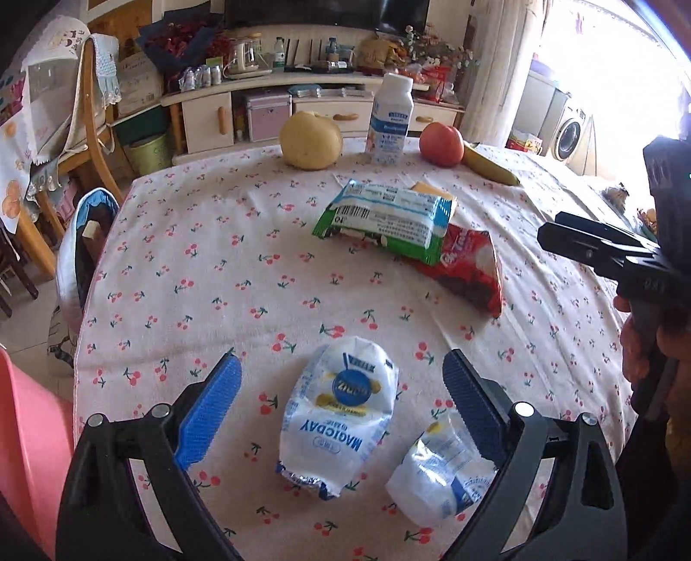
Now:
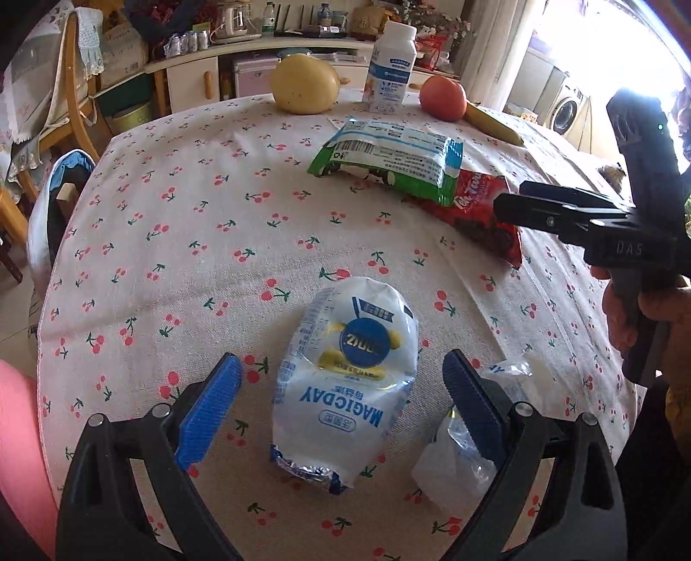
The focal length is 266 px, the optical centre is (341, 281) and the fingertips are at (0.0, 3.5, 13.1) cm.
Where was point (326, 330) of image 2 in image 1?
[322, 377]
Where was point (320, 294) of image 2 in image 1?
[319, 349]
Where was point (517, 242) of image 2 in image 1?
[497, 293]
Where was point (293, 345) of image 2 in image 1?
[297, 388]
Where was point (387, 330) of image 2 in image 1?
[369, 379]
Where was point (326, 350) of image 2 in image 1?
[322, 392]
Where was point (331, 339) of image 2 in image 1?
[326, 385]
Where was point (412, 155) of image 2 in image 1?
[403, 218]
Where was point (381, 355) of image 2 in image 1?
[364, 397]
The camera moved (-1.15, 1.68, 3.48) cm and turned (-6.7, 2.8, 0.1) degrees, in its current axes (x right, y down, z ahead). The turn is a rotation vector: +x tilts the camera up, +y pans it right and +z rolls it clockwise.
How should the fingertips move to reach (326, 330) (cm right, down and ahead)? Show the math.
Same point in image 1: (322, 377)
Lens distortion: small
With the camera's turn undone = (322, 377) rotated by (6.7, -2.8, -0.1) degrees = (310, 344)
Disparity in x = 310 - 326 = -16 px
Pixels from centre = 310 - 341 = -31 px
Depth = (focal length × move right - pixels from centre × move ahead) / disparity = (266 × (-1.15) - (-31) × 3.48) / (-16) = (-305.9 - (-107.88)) / (-16) = -198.02 / (-16) = 12.4 cm
Right of the camera = (x - centre x) × depth / focal length = (326 - 341) × 12.4 / 266 = -0.7 cm
Down from the camera = (y - centre y) × depth / focal length = (330 - 281) × 12.4 / 266 = 2.3 cm
Offset = (right, down, depth) - fingertips = (-0.7, 2.3, 12.4) - (0.0, 3.5, 13.1) = (-0.7, -1.2, -0.7) cm
Would closing now pinch that exact spot? maybe
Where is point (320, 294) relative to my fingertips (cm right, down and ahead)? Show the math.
Same point in image 1: (319, 349)
Lens distortion: too large to triangulate
Depth ≈ 12.7 cm
Right of the camera = (x - centre x) × depth / focal length = (320 - 341) × 12.7 / 266 = -1.0 cm
Down from the camera = (y - centre y) × depth / focal length = (294 - 281) × 12.7 / 266 = 0.6 cm
Offset = (right, down, depth) - fingertips = (-1.0, 0.6, 12.7) - (0.0, 3.5, 13.1) = (-1.0, -2.9, -0.4) cm
Would closing now pinch that exact spot? no
